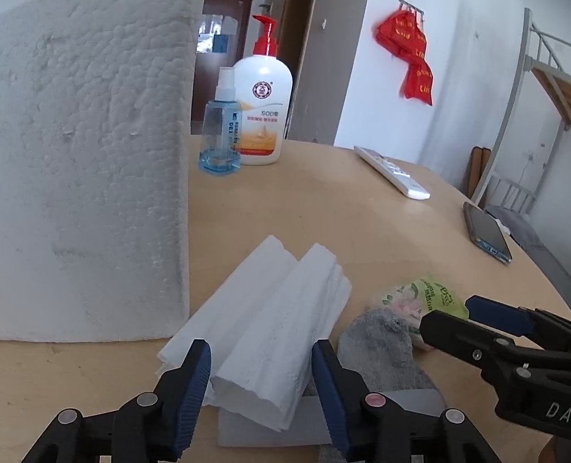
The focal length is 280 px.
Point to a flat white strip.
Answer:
(258, 430)

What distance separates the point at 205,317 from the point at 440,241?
11.24 inches

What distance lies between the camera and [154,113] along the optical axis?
0.069 metres

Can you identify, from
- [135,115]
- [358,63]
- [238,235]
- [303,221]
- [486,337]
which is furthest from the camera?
[358,63]

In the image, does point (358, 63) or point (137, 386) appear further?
point (358, 63)

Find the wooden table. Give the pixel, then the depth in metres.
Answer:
(349,232), 0.262 metres

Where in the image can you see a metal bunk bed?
[565,96]

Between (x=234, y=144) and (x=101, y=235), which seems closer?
(x=101, y=235)

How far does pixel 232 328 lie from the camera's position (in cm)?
12.6

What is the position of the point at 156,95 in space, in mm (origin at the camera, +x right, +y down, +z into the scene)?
(-35, -40, 66)

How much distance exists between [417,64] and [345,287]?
179.8cm

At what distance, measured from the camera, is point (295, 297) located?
0.132 m

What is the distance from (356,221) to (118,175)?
24.4 cm

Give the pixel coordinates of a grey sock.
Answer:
[380, 354]

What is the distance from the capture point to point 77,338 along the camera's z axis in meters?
0.108

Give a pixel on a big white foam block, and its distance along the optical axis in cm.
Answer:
(55, 164), 6.3 cm

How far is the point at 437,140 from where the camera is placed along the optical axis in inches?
71.35

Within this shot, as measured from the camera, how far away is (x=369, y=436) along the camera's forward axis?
0.058 m

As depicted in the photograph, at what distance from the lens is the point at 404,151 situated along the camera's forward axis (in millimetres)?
1807

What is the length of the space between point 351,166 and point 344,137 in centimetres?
131.4

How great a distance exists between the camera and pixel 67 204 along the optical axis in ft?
0.237

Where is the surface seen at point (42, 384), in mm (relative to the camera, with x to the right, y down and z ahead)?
(-124, 73, 84)
